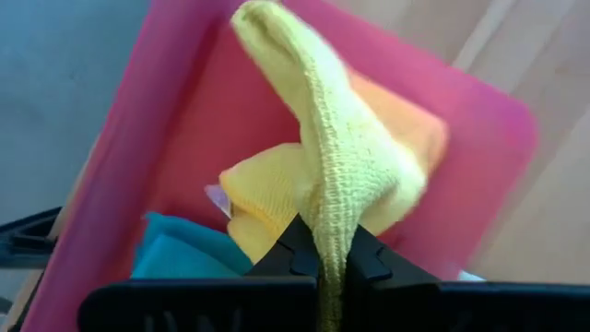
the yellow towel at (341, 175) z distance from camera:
8 cm
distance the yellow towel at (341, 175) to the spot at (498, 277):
20 cm
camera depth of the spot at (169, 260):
19 cm
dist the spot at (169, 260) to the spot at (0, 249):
10 cm
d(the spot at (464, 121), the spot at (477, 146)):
2 cm
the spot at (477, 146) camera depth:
20 cm
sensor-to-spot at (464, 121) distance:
20 cm
